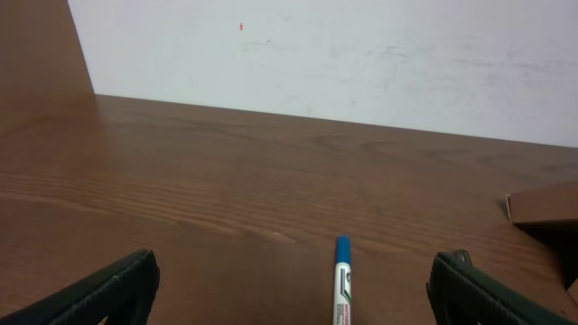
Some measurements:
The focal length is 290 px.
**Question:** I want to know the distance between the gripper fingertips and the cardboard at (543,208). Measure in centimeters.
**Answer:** 36.0 cm.

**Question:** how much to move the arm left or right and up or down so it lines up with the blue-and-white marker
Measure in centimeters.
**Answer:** Right: 4.4 cm, then down: 14.2 cm.

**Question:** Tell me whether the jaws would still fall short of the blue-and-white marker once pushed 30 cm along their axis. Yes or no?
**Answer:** No.

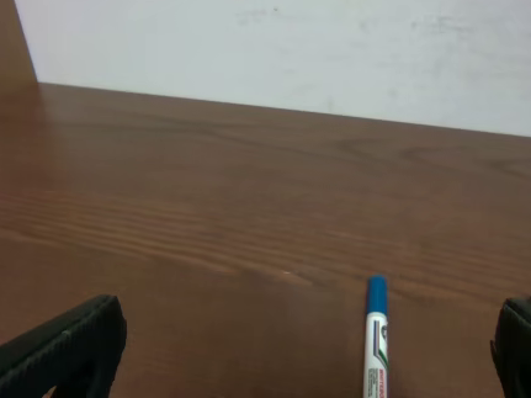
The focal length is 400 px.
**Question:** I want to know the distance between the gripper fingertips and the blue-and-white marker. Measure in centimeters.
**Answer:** 18.2 cm.

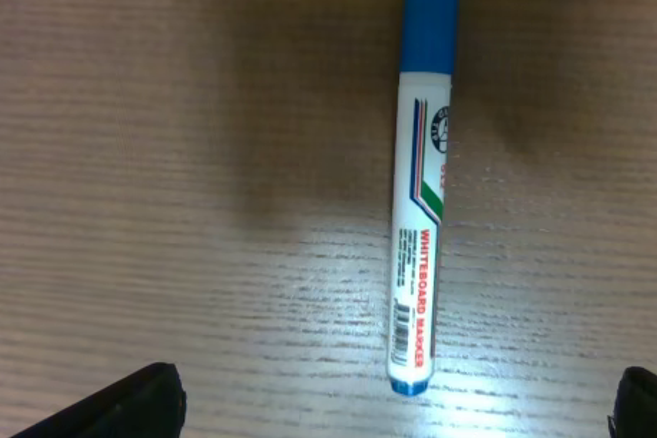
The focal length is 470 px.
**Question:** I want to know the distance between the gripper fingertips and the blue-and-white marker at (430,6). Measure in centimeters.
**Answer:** 9.8 cm.

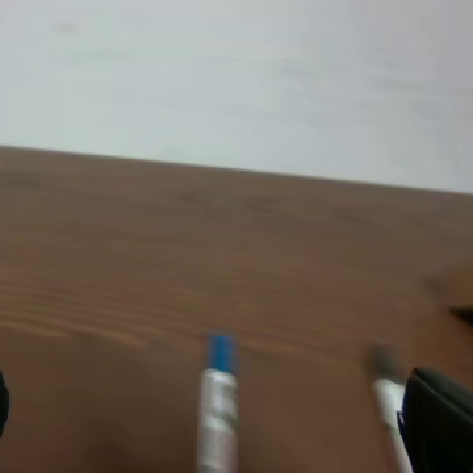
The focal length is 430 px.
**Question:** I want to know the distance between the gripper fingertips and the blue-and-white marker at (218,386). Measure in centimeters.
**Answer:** 19.7 cm.

